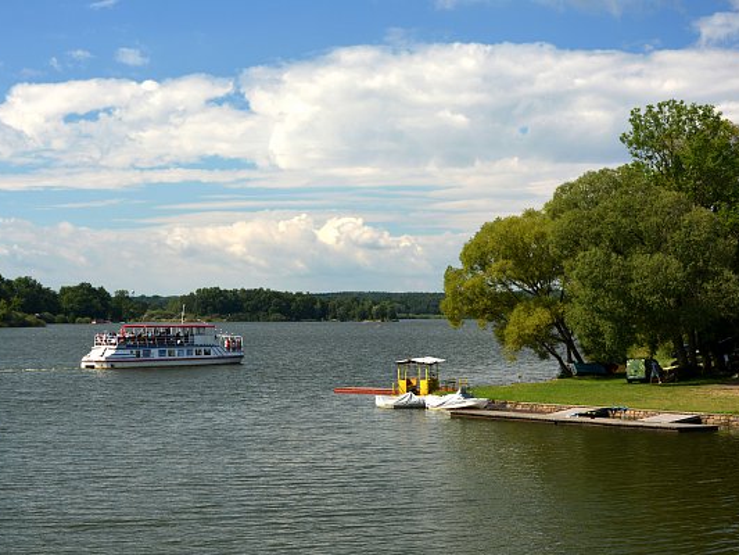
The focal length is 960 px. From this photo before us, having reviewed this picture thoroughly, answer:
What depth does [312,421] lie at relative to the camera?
5593 centimetres

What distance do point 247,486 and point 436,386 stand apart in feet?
97.5

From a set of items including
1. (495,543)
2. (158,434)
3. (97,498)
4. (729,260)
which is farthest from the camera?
(729,260)

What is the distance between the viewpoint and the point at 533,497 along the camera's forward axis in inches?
1311

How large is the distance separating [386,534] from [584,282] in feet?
116

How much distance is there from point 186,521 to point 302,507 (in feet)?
13.0

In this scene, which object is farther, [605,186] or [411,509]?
[605,186]

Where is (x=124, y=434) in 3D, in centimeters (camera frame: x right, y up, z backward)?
(-1315, -844, -5169)

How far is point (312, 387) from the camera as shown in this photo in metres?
79.7

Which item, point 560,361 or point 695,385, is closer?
point 695,385

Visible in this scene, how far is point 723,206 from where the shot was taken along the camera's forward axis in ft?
219

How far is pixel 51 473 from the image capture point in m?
39.6

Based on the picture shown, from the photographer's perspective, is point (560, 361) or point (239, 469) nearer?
point (239, 469)

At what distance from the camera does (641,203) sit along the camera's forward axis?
63447 mm

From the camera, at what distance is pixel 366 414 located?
58454mm

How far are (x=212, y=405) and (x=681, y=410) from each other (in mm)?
32436

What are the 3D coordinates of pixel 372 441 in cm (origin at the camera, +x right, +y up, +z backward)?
(14, -801, -4676)

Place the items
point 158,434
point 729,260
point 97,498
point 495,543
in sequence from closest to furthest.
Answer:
point 495,543, point 97,498, point 158,434, point 729,260

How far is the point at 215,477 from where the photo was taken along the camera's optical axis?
38136mm

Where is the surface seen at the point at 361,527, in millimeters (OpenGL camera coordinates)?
(-254, -7694, -29496)

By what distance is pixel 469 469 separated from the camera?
38.6m

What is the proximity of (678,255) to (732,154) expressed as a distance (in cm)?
1238

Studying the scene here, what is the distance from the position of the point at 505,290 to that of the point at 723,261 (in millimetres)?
17061
